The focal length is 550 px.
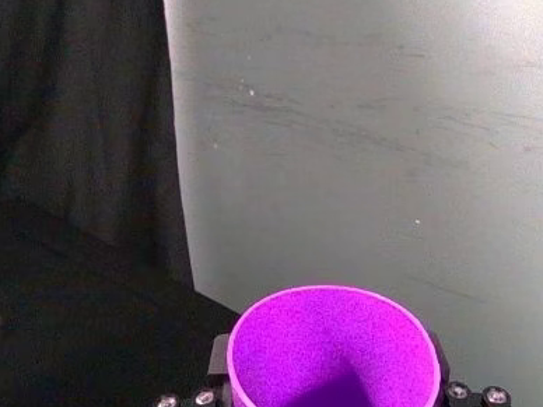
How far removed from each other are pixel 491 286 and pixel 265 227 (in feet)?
1.324

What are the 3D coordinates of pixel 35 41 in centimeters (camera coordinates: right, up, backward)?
(-38.6, 26.6, -88.9)

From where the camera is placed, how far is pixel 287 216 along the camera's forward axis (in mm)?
955

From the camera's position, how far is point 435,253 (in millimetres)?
792

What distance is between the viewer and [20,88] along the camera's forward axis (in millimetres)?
902

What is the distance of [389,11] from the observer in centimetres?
72.7

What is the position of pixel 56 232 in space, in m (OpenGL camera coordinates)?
(-0.312, -0.041, -0.817)

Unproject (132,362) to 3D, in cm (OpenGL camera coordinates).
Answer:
(-13.7, -15.6, -56.3)

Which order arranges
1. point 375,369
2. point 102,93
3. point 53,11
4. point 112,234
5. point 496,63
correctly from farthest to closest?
point 112,234 > point 102,93 > point 53,11 > point 496,63 > point 375,369

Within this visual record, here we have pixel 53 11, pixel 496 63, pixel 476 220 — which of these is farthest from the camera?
pixel 53 11

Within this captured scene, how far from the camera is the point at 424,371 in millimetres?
147

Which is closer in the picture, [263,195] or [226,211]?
[263,195]

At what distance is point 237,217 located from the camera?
1.041 metres

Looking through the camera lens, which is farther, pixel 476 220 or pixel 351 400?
pixel 476 220

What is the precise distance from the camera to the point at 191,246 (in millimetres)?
1163

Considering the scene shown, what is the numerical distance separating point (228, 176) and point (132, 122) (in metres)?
0.200

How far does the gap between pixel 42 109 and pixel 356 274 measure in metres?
0.596

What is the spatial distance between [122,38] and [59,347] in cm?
56.5

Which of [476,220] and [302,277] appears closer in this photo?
[476,220]

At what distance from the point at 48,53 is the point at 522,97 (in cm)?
73.6

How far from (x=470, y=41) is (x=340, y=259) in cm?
40.4

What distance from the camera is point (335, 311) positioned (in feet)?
0.530

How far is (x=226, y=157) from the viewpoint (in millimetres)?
1013
